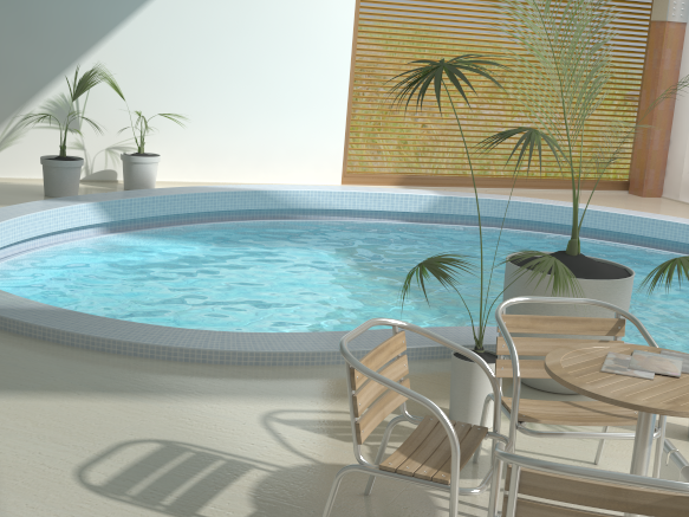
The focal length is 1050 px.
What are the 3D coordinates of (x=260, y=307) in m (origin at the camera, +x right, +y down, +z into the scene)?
(-0.62, 0.35, 7.67)

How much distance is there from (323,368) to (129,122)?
6358 mm

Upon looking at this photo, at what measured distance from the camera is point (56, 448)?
425 centimetres

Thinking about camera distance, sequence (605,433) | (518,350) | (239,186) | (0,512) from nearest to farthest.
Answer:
1. (0,512)
2. (605,433)
3. (518,350)
4. (239,186)

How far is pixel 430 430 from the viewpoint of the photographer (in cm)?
381

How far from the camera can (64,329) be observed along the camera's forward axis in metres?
5.59

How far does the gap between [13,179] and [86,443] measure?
712 cm

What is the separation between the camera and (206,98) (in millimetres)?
11416

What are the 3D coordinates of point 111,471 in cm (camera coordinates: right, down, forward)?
(-91, 83, 408)

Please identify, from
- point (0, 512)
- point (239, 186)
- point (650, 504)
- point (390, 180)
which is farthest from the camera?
point (390, 180)

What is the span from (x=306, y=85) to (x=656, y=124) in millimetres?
4587

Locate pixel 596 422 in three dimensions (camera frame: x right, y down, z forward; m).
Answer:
(0.96, 0.63, 4.04)

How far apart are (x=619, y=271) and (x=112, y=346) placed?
2.68 m

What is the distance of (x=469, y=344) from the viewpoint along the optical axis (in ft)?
19.5

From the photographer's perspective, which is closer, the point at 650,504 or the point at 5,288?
the point at 650,504

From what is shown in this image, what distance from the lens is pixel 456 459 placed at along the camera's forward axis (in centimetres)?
329

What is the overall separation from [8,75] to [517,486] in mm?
9138

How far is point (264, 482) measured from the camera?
4103 millimetres

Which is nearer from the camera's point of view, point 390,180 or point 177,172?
point 177,172

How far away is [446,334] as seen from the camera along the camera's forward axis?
611cm

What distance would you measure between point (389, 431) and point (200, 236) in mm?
6337

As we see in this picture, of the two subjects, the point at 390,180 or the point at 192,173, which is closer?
the point at 192,173

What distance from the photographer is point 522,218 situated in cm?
1172
